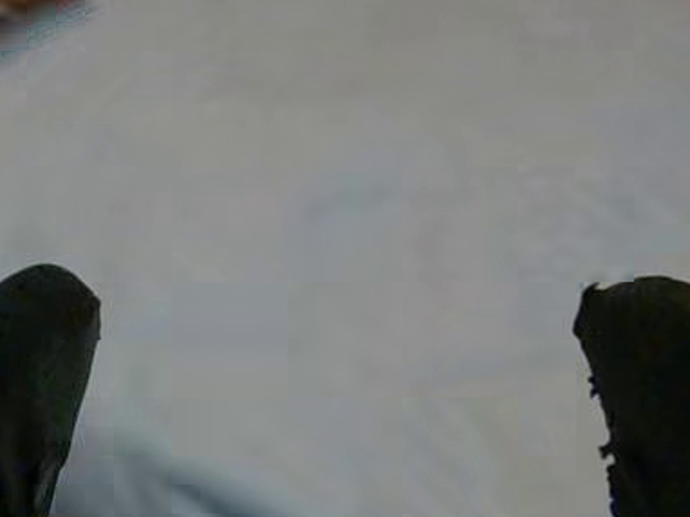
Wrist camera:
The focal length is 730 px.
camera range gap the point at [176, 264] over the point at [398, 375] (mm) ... 48
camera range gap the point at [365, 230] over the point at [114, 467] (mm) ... 86
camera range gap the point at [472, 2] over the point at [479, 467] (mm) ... 316
